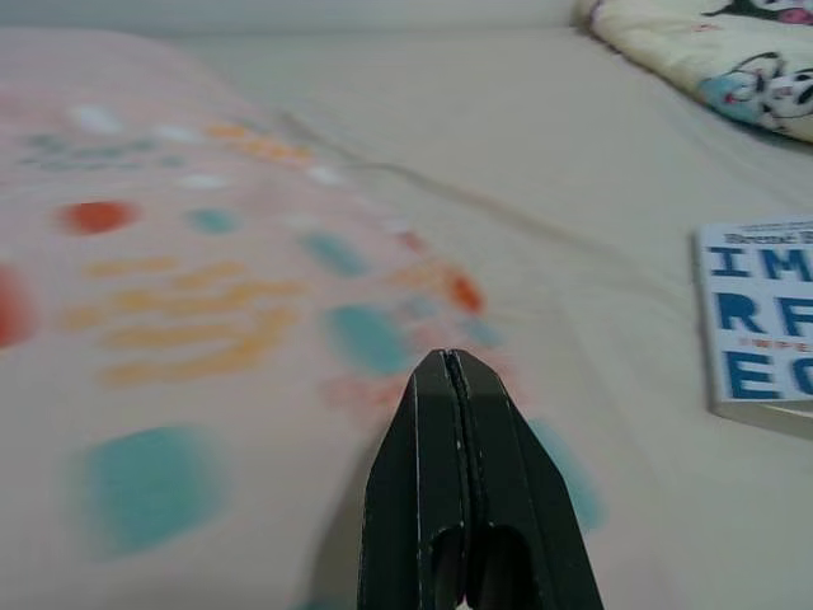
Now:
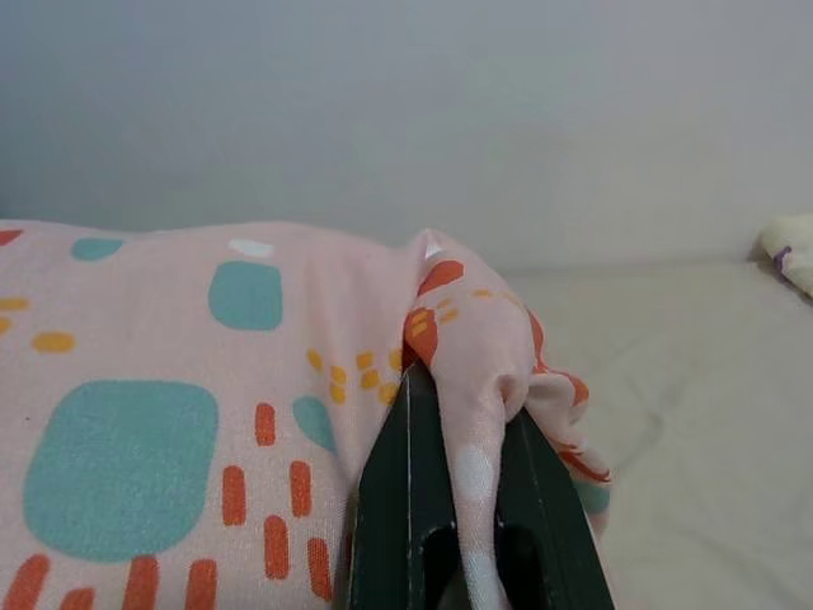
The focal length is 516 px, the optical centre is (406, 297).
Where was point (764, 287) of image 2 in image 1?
[574, 39]
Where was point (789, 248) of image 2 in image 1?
[600, 2]
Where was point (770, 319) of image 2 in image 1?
[573, 61]
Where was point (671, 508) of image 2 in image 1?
[431, 174]
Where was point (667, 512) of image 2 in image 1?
[427, 176]
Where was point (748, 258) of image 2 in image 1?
[570, 23]
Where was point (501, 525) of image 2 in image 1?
on the gripper
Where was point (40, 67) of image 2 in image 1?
out of view
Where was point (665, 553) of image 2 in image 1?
[414, 201]
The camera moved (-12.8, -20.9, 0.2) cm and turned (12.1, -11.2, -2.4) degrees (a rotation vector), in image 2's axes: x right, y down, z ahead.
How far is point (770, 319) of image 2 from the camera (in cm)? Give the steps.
Match in image 1: (573, 61)
Lens distortion: small
Corrected for the turn = (573, 61) rotated by (-12.1, 11.2, 2.4) degrees = (685, 178)
Parallax in y = 178 - 319 = -141 px
Pixels from centre = 178 - 297 = -119 px
Depth = (focal length * move down - pixels from centre * move ahead) / parallax = (516 * (-20.9) - (-119) * 0.2) / (-141) = (-10784.4 - (-23.8)) / (-141) = -10760.6 / (-141) = 76.3 cm
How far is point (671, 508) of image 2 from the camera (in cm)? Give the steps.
Match in image 1: (431, 174)
Lens distortion: small
Corrected for the turn = (431, 174) rotated by (-12.1, 11.2, 2.4) degrees = (536, 287)
Parallax in y = 287 - 508 = -221 px
Pixels from centre = 287 - 297 = -10 px
Depth = (focal length * move down - pixels from centre * move ahead) / parallax = (516 * (-20.9) - (-10) * 0.2) / (-221) = (-10784.4 - (-2)) / (-221) = -10782.4 / (-221) = 48.8 cm
